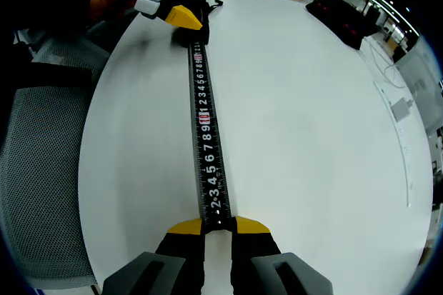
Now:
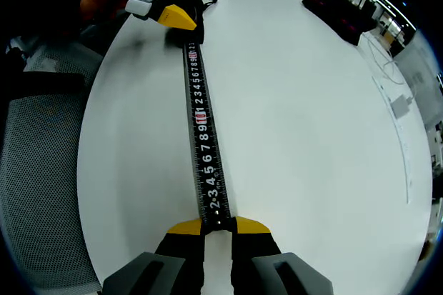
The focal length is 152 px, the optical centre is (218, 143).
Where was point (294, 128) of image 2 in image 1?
[295, 130]
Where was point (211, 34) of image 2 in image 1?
[216, 36]
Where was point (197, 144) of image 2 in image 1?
[200, 144]
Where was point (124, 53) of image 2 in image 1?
[130, 51]
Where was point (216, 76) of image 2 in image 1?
[221, 76]
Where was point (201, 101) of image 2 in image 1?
[205, 102]
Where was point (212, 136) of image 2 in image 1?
[215, 136]
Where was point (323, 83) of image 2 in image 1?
[325, 87]
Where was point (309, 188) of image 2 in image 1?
[309, 190]
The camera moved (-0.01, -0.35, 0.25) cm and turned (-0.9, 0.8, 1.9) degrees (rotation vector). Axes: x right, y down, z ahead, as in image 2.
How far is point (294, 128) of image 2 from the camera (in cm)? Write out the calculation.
Match in image 1: (295, 130)
Lens distortion: too large to triangulate
Estimated depth ≈ 14.7 cm
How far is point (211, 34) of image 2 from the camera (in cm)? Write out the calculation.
Match in image 1: (216, 36)
Lens distortion: too large to triangulate
Estimated depth ≈ 19.5 cm
